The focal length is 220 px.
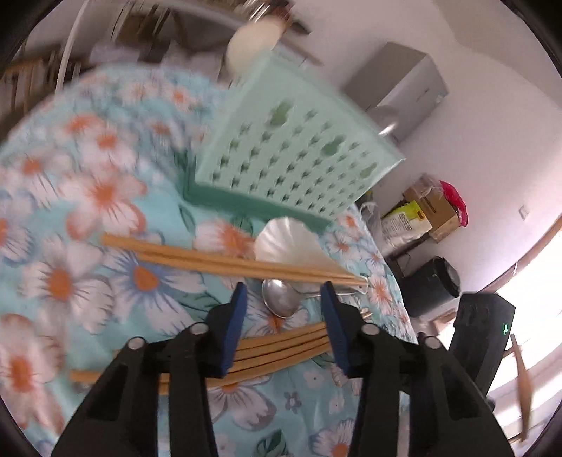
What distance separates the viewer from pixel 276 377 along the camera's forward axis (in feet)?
0.403

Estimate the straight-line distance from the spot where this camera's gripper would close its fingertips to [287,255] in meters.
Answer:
0.052

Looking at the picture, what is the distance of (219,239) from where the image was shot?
0.502 ft

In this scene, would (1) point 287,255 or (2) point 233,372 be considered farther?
(1) point 287,255

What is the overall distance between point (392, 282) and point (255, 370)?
0.274 metres

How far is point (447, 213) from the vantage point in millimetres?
1241

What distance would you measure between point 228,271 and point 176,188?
0.287 ft

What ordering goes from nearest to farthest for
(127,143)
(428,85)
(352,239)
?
1. (127,143)
2. (352,239)
3. (428,85)

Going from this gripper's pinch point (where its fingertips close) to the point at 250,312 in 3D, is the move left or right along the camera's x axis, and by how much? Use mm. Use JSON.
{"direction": "left", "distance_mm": 21}

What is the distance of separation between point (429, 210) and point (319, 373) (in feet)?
5.429

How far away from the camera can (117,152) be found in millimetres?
127

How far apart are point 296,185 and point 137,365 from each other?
186 millimetres

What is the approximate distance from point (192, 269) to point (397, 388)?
129mm

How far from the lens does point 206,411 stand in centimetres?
4.4

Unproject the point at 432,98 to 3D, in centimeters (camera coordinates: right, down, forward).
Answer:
(146.6, -133.8, 137.1)

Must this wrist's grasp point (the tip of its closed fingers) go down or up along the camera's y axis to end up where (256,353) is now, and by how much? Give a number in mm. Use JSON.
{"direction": "down", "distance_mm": 41}

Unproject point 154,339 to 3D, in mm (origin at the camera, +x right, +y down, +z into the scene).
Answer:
(-68, 56, 93)

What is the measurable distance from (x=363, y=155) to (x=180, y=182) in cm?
17.1

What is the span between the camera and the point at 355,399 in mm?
142

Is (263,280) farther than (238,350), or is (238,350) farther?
(263,280)

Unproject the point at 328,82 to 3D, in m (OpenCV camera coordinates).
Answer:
(0.484, -1.580, 1.758)

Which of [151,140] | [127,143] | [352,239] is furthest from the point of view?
[352,239]

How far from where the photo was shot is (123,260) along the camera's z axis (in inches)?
4.06

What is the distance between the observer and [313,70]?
1627 millimetres

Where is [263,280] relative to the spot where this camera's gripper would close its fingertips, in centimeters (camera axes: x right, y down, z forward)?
(-1.3, -0.2, 3.1)

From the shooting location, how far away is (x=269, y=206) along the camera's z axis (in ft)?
0.691

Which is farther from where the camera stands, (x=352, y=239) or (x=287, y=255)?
(x=352, y=239)
